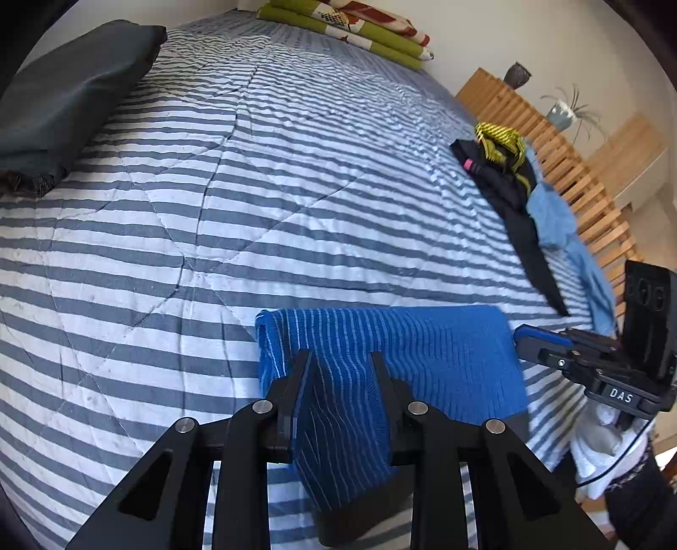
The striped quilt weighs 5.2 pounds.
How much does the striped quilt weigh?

5.2 pounds

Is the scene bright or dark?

Bright

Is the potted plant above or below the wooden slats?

Above

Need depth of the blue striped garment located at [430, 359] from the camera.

0.162 metres

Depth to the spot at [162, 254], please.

0.145 metres

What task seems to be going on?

Grippers seem to be folding or handling clothing on a bed.

